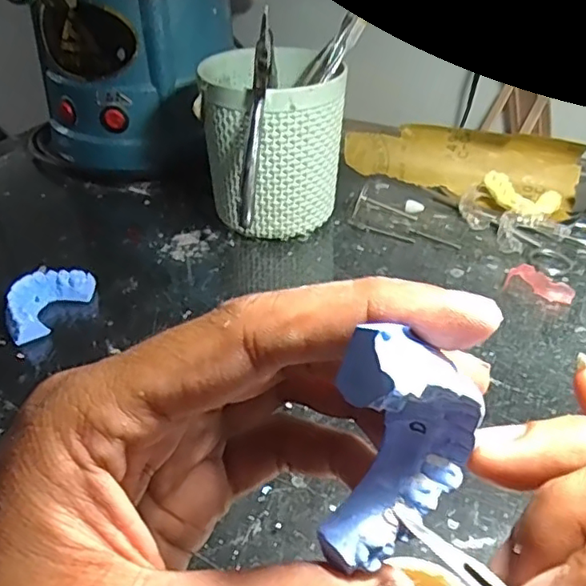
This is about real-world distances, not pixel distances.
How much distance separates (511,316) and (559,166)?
17.1 cm

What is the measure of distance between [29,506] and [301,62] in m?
0.38

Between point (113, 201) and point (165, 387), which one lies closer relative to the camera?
point (165, 387)

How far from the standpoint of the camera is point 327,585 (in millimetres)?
126

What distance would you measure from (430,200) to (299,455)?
336 millimetres

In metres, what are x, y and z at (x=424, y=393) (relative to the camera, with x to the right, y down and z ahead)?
(0.025, 0.019, 0.114)

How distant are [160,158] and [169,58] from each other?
0.08 meters

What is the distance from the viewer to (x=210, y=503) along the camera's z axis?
0.550 ft

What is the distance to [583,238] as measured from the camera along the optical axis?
427 mm

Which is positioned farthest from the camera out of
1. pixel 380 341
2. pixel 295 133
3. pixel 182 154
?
pixel 182 154

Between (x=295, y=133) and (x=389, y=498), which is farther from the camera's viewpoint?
(x=295, y=133)

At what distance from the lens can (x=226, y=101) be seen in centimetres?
37.0

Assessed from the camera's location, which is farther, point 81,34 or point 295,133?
point 81,34

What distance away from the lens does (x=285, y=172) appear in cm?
39.1

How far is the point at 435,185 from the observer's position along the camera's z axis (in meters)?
0.48

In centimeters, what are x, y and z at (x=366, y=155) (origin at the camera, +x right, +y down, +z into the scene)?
(6.0, -11.2, 48.7)

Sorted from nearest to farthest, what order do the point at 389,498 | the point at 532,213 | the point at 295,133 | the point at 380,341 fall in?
the point at 380,341 → the point at 389,498 → the point at 295,133 → the point at 532,213

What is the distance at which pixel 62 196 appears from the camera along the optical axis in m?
0.49

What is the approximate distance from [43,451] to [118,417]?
1.7cm

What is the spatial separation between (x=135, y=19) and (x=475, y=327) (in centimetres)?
41.4

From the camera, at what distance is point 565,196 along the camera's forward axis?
1.502 feet

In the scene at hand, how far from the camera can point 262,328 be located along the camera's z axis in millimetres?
120

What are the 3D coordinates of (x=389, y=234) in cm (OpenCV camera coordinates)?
(7.0, -4.3, 43.7)
